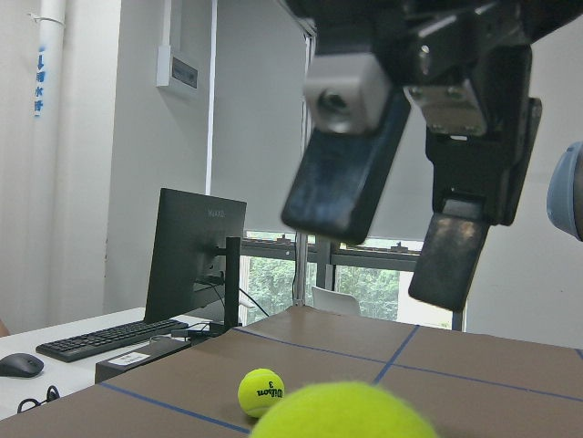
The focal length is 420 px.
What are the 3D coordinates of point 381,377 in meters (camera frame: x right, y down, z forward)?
(0.171, 0.298, 0.806)

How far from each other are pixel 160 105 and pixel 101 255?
934mm

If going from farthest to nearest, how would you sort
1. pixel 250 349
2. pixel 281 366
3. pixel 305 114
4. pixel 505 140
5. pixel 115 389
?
pixel 305 114 → pixel 250 349 → pixel 281 366 → pixel 115 389 → pixel 505 140

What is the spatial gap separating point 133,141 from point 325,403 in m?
2.418

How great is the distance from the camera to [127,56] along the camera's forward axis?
225.1 centimetres

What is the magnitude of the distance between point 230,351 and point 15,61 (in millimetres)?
2332

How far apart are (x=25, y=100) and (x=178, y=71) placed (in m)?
0.849

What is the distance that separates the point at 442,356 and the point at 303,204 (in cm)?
97.0

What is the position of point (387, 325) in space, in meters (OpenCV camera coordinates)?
(0.276, 0.300, 1.218)

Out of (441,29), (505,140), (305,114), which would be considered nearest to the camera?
(441,29)

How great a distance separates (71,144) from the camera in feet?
7.466

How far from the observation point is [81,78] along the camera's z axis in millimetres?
2254

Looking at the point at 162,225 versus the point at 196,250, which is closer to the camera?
the point at 162,225

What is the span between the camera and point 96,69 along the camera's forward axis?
2.222 metres

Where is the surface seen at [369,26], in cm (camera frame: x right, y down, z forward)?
(1.7, -4.1, 9.0)

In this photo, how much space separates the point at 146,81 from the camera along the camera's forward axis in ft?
7.806

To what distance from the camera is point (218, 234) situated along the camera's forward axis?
1243 mm

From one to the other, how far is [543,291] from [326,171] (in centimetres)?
242.4

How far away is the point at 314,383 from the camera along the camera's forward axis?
0.756 meters

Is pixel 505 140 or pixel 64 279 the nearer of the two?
pixel 505 140

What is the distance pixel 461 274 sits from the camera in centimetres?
16.8

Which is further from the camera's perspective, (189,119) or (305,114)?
(189,119)

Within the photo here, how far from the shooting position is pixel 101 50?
7.252 ft
